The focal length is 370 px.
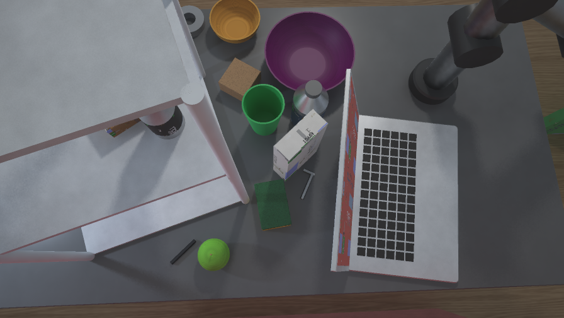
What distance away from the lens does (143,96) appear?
0.842 ft

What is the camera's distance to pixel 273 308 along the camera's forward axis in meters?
1.391

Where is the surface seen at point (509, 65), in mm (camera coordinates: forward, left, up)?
(852, -521, 214)

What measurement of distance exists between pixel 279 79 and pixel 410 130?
0.983 feet

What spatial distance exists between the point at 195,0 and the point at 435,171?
4.587ft

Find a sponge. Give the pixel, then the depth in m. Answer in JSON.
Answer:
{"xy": [272, 204], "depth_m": 0.726}

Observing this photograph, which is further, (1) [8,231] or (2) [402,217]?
(2) [402,217]

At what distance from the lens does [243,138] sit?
79.4cm

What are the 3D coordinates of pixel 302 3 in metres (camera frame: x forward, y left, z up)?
(1.719, -0.094, 0.716)

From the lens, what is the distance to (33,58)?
0.262 m

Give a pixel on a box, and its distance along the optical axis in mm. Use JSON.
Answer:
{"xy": [239, 79], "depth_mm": 786}

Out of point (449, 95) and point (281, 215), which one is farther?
point (449, 95)

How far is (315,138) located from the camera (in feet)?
2.075

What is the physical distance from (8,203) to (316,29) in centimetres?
65.6

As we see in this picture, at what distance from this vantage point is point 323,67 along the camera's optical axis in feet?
2.739

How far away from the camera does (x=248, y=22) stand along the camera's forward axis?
85.7 cm

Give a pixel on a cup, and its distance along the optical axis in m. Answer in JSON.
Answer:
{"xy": [263, 108], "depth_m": 0.792}

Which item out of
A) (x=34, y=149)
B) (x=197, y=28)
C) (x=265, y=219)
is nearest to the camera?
(x=34, y=149)

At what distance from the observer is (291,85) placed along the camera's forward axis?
80.0 centimetres

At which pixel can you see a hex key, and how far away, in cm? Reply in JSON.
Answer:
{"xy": [308, 183], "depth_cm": 76.5}

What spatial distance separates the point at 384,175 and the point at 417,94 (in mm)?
196
